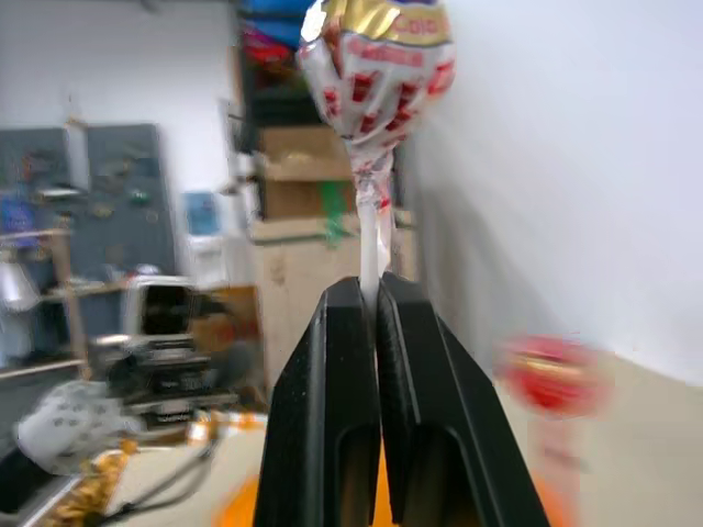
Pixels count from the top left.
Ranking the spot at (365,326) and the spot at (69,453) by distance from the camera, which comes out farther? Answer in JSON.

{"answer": "spot at (69,453)"}

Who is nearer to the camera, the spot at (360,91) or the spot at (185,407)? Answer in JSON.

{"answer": "spot at (360,91)"}

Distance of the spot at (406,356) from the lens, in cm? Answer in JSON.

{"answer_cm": 6.5}

